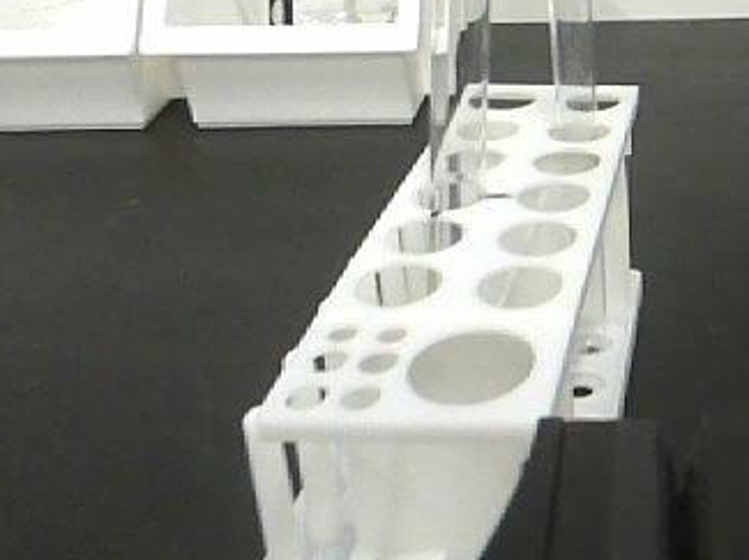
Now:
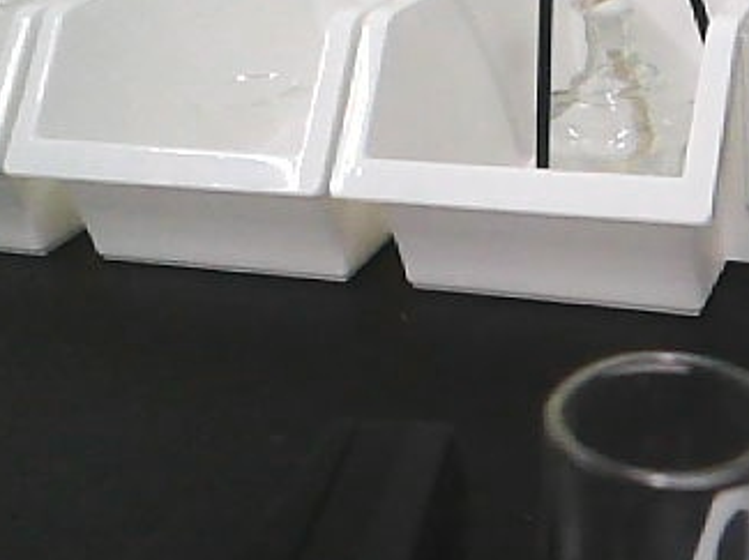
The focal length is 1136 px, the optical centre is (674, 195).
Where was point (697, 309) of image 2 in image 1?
[409, 119]
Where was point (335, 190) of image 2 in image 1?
[143, 49]
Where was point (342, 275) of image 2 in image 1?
[140, 124]
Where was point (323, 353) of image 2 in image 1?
[146, 162]
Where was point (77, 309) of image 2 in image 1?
out of view
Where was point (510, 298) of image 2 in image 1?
[274, 125]
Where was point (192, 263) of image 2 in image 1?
[11, 125]
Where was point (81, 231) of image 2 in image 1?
out of view
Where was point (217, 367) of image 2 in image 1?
[66, 175]
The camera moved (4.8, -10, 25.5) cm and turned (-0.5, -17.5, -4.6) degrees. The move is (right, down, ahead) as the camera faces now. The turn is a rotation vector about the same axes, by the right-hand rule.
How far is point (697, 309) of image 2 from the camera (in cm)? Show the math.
Match in image 1: (409, 119)
Lens distortion: small
With the camera's turn undone = (409, 119) rotated by (0.5, 17.5, 4.6) degrees = (768, 104)
Shift in y = 104 - 309 = -205 px
Pixels from centre = 104 - 195 = -91 px
Depth = (focal length * move down - pixels from centre * move ahead) / shift = (1136 * (-10) - (-91) * 25.5) / (-205) = (-11360 - (-2320.5)) / (-205) = -9039.5 / (-205) = 44.1 cm
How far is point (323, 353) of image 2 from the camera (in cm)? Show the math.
Match in image 1: (146, 162)
Lens distortion: small
With the camera's turn undone = (146, 162) rotated by (0.5, 17.5, 4.6) degrees = (530, 130)
Shift in y = 130 - 353 = -223 px
Pixels from centre = 130 - 195 = -65 px
Depth = (focal length * move down - pixels from centre * move ahead) / shift = (1136 * (-10) - (-65) * 25.5) / (-223) = (-11360 - (-1657.5)) / (-223) = -9702.5 / (-223) = 43.5 cm
